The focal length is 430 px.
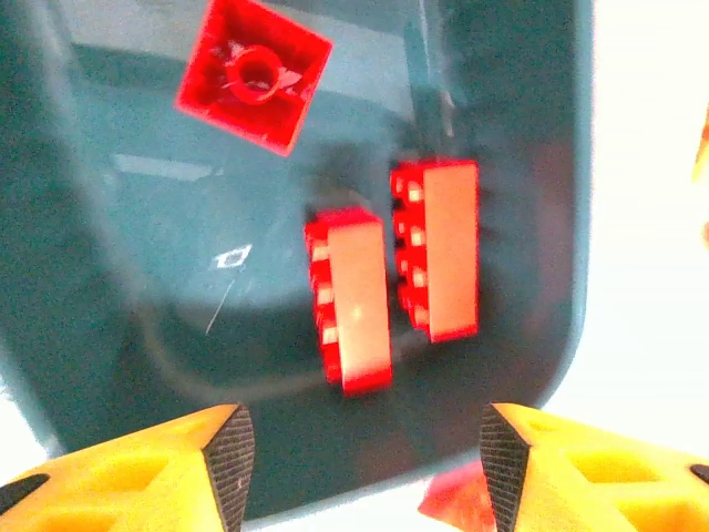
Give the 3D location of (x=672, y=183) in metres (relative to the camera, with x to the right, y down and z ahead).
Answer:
(0.152, -0.040, 0.206)

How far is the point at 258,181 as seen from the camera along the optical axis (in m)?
0.164

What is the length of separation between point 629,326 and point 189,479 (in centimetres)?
24.1

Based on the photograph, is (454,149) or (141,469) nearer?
(141,469)

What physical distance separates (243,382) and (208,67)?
0.411 feet

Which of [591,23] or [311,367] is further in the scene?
[311,367]

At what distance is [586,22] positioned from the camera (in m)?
0.110

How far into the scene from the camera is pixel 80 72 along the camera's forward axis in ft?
0.461

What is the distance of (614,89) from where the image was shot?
18.4 cm

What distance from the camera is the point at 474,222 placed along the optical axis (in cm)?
15.6

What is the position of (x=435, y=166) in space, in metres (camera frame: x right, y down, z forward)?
(0.027, -0.034, 0.149)

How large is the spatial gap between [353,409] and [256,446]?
4.0 cm

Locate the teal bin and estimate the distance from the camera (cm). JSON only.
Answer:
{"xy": [554, 222], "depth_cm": 13.5}

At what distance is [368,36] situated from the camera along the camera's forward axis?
156 mm

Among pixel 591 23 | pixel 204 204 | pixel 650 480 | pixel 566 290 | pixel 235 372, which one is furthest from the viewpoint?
pixel 235 372

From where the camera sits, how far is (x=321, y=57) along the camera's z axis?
0.121 metres

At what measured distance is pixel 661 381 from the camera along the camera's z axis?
251mm

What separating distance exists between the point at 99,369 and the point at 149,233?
0.167 feet
